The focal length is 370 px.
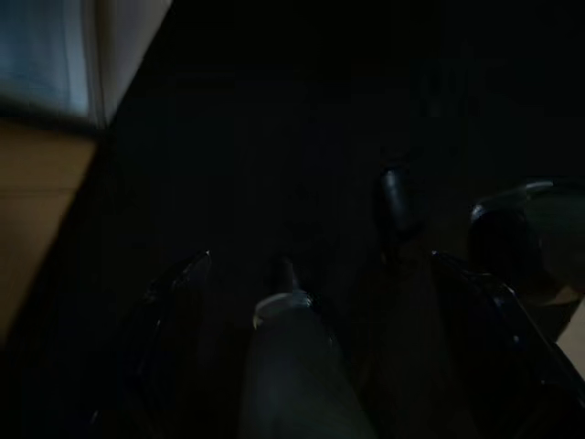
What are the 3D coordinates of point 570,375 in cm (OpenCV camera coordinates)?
(4.8, 2.6, 6.2)

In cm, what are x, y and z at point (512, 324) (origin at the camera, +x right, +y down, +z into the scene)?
(4.4, 2.0, 7.1)

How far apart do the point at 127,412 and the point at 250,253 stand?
20.33 inches

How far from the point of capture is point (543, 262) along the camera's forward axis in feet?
0.78

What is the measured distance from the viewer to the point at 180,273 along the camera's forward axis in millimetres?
91

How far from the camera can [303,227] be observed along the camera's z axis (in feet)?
1.88

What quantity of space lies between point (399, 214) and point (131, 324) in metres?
0.54

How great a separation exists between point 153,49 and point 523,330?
593mm

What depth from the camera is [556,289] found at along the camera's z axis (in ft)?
0.78

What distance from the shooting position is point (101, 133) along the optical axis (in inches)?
20.65

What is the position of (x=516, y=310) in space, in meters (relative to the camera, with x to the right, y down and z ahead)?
(0.047, 0.018, 0.075)

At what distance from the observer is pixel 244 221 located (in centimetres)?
57.0

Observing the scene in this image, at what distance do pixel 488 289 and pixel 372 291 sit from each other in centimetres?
52.5

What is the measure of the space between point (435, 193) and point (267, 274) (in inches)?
11.73

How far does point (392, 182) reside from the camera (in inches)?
22.41

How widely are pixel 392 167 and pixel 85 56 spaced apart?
0.44 metres

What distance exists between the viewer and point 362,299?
0.59m

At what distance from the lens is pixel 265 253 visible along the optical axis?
22.77 inches
